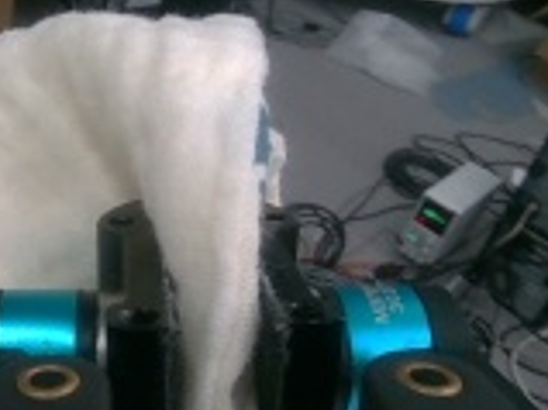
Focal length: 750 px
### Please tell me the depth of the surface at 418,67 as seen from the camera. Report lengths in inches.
about 97.5 inches

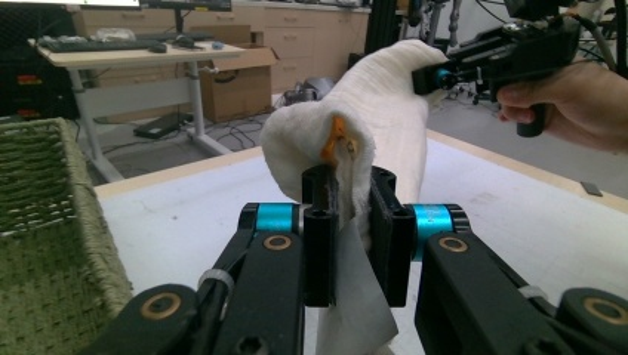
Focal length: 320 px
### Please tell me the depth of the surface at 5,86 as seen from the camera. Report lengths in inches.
about 82.6 inches

